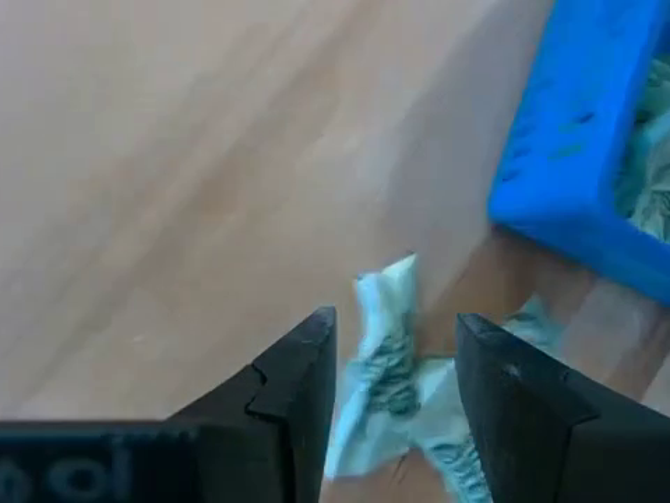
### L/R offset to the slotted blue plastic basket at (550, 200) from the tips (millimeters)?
Right 32 millimeters.

